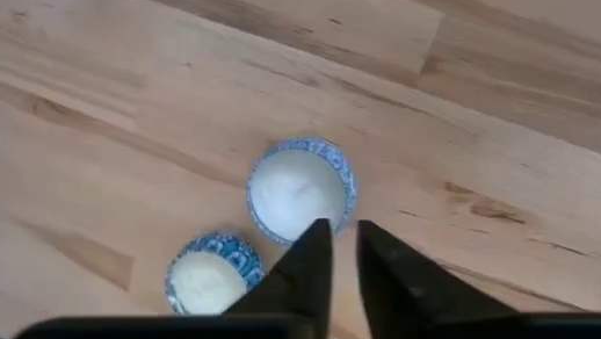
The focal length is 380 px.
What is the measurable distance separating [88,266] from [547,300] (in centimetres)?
32.9

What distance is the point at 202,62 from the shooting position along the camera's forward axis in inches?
9.53

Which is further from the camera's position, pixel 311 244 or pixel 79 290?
pixel 79 290

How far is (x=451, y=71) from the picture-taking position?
0.210 m

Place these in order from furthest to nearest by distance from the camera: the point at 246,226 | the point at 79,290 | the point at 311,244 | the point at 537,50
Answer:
the point at 79,290
the point at 246,226
the point at 537,50
the point at 311,244

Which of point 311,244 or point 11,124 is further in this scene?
point 11,124

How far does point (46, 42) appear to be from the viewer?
0.866 ft

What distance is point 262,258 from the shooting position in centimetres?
26.2

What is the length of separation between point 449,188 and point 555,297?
3.76 inches

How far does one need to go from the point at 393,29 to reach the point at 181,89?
0.140m

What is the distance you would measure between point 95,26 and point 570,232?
327mm

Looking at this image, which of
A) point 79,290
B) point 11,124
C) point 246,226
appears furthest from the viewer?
point 79,290

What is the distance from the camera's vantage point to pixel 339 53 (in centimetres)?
22.2

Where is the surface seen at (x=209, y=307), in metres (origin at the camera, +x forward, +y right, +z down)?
(0.242, -0.058, 0.088)

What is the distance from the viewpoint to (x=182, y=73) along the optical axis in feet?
0.810

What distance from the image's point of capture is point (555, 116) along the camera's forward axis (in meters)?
0.203

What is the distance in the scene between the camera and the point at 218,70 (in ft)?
0.789

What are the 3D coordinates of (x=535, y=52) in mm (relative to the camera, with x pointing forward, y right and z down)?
(198, 128, -64)

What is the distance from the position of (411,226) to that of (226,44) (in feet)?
0.535

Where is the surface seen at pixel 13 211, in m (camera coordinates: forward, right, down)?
(0.305, -0.229, 0.034)

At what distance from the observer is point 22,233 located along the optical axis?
12.11 inches

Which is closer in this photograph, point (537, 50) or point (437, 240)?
point (537, 50)

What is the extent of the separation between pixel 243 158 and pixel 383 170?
0.092 m
